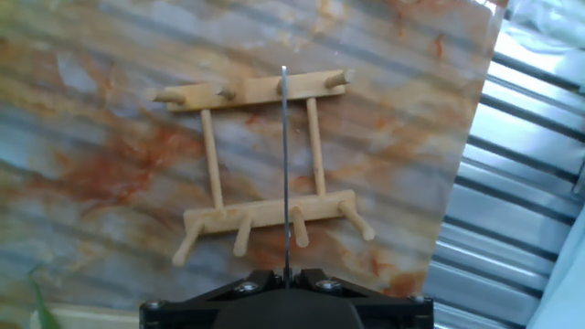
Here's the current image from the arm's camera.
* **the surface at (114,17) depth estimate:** 35 centimetres
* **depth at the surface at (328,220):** 39 centimetres
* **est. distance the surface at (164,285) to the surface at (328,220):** 16 centimetres
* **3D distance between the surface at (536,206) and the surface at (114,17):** 42 centimetres
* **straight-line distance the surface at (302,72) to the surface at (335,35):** 4 centimetres
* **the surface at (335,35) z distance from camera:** 37 centimetres
